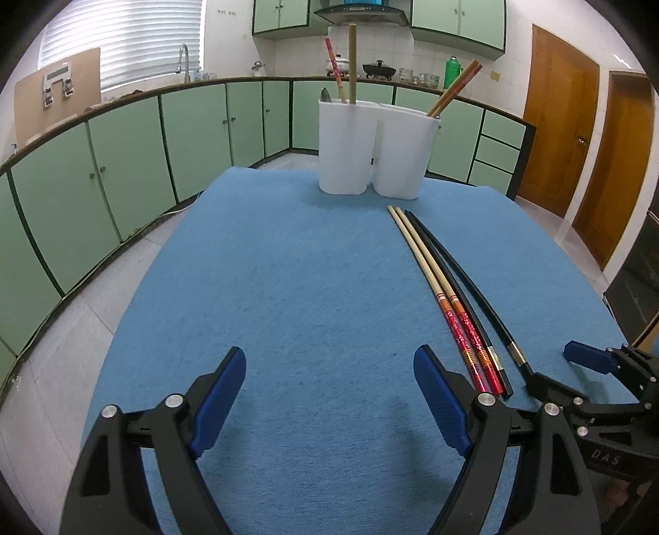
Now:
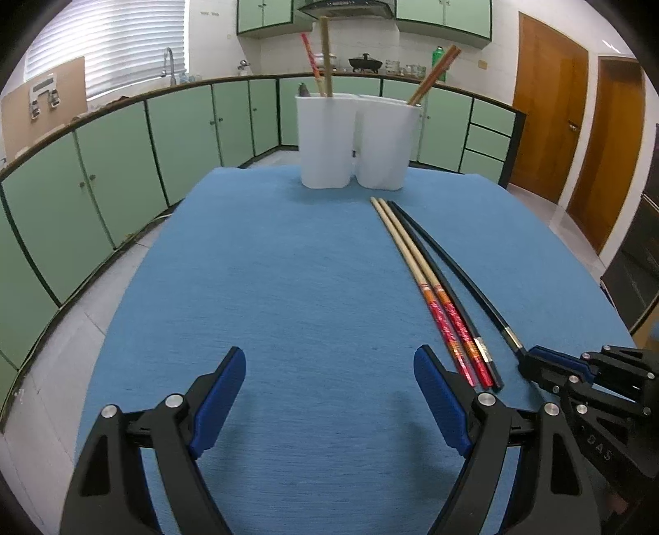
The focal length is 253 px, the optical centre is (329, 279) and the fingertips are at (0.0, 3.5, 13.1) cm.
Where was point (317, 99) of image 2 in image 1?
[340, 106]
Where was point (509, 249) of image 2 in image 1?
[517, 262]
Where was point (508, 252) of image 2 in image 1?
[516, 265]
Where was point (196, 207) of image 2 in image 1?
[210, 207]
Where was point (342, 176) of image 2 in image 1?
[359, 183]
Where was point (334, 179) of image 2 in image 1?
[351, 185]
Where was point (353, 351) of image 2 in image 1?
[357, 353]
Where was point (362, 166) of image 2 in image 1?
[379, 175]
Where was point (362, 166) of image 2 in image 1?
[379, 174]
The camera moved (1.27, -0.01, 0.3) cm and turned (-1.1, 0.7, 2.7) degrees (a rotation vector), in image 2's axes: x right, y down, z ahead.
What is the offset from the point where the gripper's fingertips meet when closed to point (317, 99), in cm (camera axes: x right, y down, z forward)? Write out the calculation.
Match in image 1: (340, 106)
Lens distortion: too large to triangulate
Estimated depth ~ 22.0 cm
Right of the camera ~ -1.3 cm
Down from the camera ~ -19.3 cm
Offset = (right, down, depth) - fingertips = (-1.3, -19.3, 22.0) - (0.0, 3.5, 13.1) = (-1.3, -22.8, 8.9) cm
Between the fingers? no
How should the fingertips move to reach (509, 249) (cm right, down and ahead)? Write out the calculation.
Match in image 1: (517, 262)
Lens distortion: too large to triangulate
Estimated depth ~ 23.8 cm
Right of the camera ~ 21.0 cm
Down from the camera ~ -3.5 cm
Offset = (right, down, depth) - fingertips = (21.0, -3.5, 23.8) - (0.0, 3.5, 13.1) = (21.0, -7.0, 10.7) cm
Between the fingers? no
